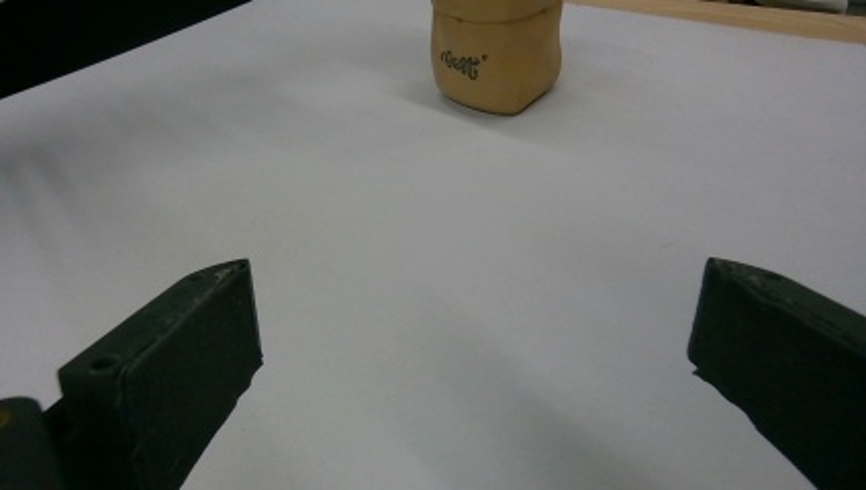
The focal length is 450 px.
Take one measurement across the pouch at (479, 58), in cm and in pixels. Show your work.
Physical span: about 8.1 cm
Opposite edges: (431, 58), (560, 58)
Apparent span = 560 - 431 = 129 px
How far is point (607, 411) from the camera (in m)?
0.144
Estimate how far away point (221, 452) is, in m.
0.156
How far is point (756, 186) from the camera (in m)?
0.203
